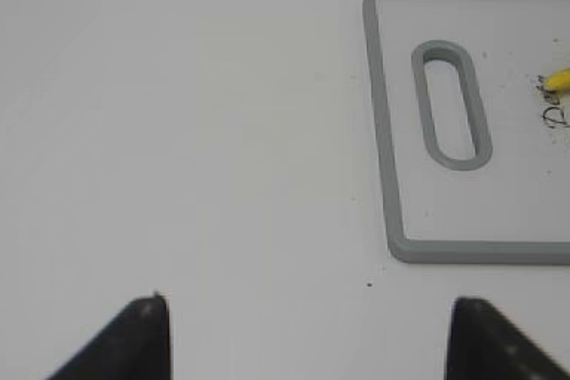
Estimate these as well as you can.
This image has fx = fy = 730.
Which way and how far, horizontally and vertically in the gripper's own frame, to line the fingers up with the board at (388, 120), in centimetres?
It's 5.3 centimetres right and 6.2 centimetres down.

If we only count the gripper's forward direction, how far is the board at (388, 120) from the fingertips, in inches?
12.9 inches or so.

